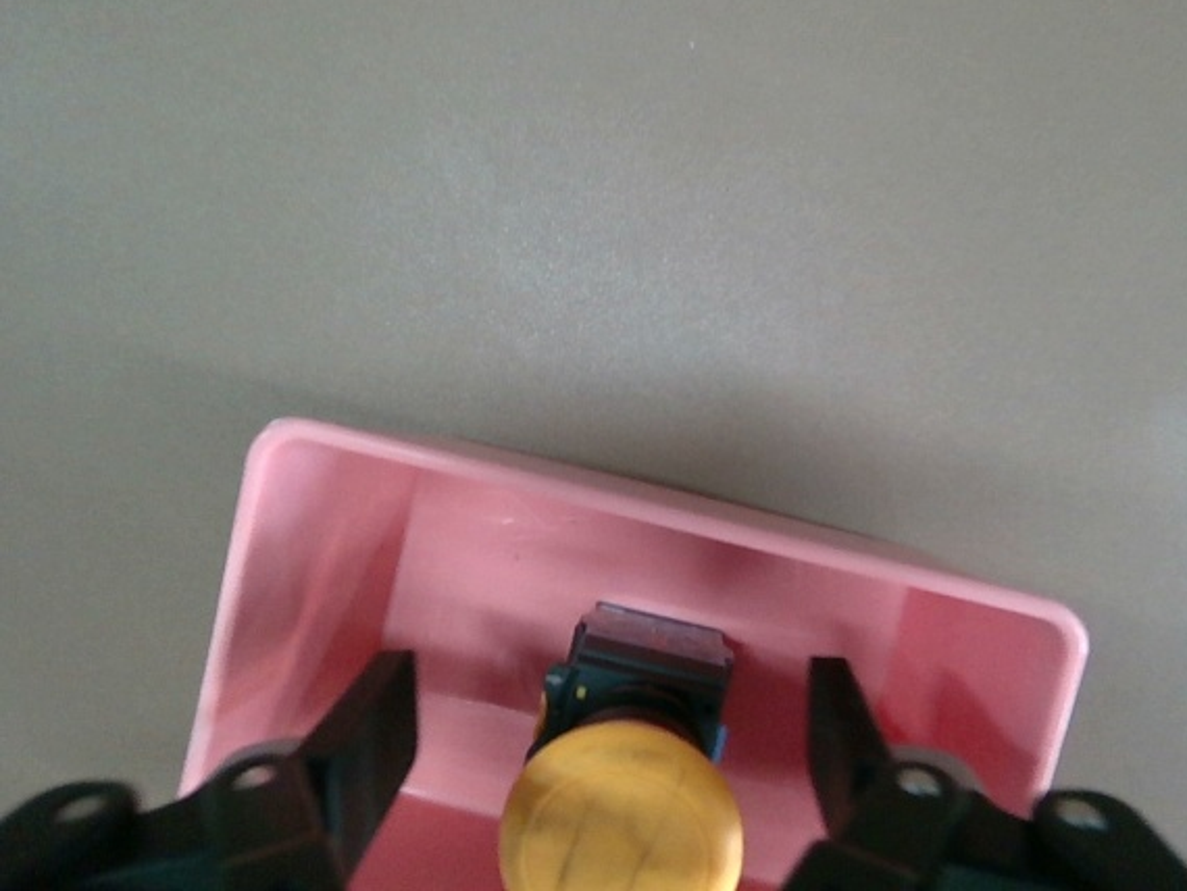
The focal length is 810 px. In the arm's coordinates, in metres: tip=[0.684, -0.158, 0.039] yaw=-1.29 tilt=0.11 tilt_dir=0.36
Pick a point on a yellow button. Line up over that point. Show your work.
Yellow button: pixel (625, 792)
Going straight down, the gripper lands at: (618, 687)
Gap right in the picture ≈ 0.004 m
Gap up in the picture ≈ -0.001 m
Picture right, in the arm's axes = (cos(yaw), sin(yaw)) = (cos(-1.29), sin(-1.29)) = (0.277, -0.961)
Picture up, in the arm's axes = (-sin(yaw), cos(yaw)) = (0.961, 0.277)
Move = gap right × picture right + gap up × picture up = 0.004 × (0.277, -0.961) + (-0.001) × (0.961, 0.277) = (0.000, -0.004) m
Goal = tip + move = (0.684, -0.158) + (0.000, -0.004) = (0.684, -0.162) m
Distance to move = √(0.000² + (-0.004)²) = 0.004 m
Lined up before moving (within 0.02 m)? 0.004 < 0.02, so yes
